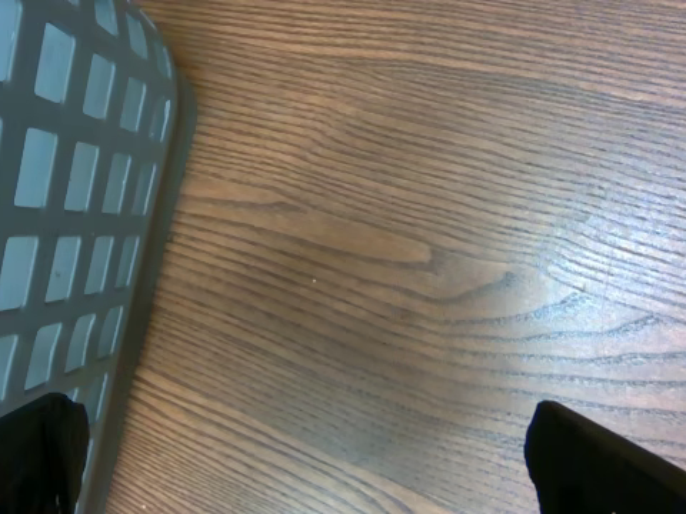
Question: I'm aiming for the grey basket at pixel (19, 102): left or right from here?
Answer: left

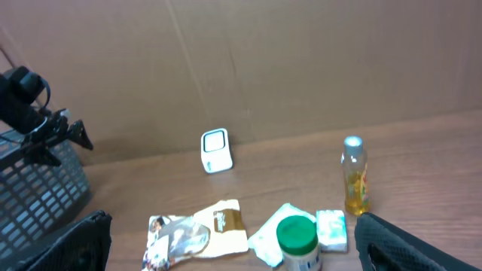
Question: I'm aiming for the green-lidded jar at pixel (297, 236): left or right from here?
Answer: right

